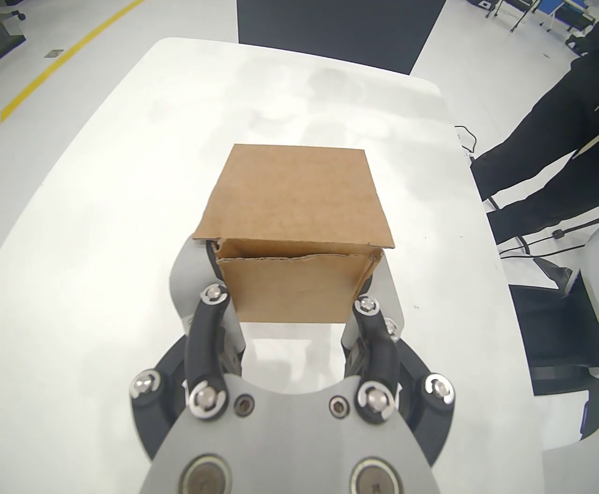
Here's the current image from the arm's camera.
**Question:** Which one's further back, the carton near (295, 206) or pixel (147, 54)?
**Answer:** pixel (147, 54)

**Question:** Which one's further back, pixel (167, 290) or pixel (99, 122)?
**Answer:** pixel (99, 122)

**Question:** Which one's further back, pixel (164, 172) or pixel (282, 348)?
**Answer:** pixel (164, 172)

